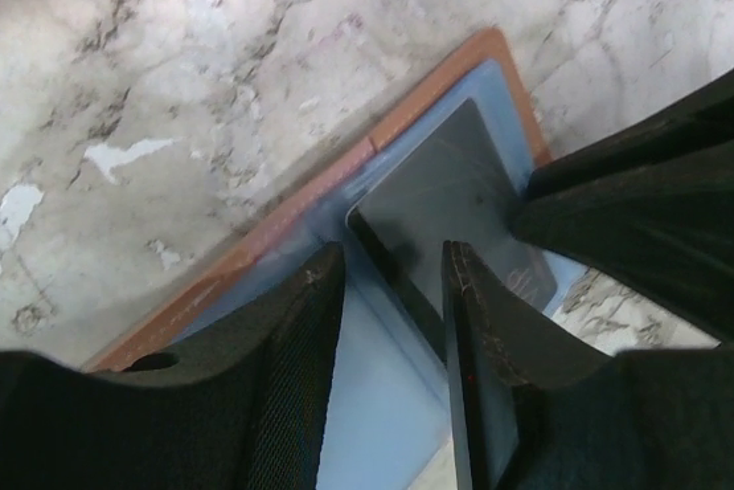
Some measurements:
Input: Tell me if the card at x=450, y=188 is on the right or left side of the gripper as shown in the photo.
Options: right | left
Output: right
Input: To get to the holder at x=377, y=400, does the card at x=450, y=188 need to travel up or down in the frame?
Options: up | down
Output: down
